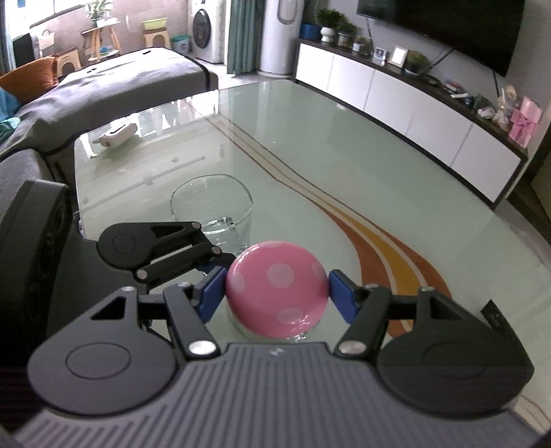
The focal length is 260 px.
Query: What's the distance to the long white cabinet at [406, 100] from the camera position in meters?
Result: 1.662 metres
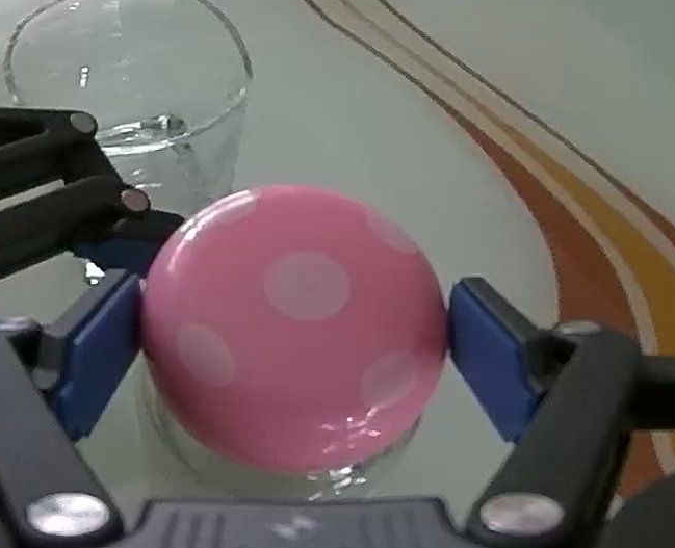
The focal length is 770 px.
Query: What's the distance to the pink cap at [293, 325] from the camera position in meters?
Result: 0.134 metres
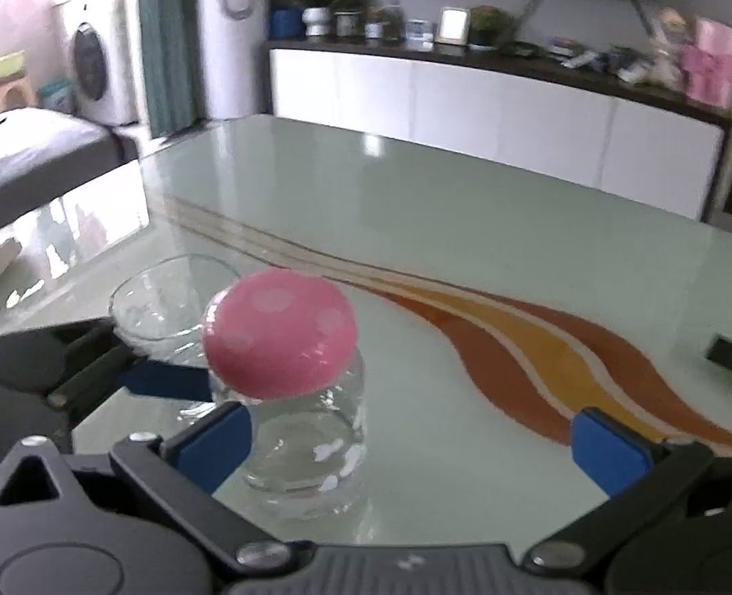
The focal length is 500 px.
Query: What's the distance to the washing machine at [100, 66] from the camera position in meters?
Result: 2.930 metres
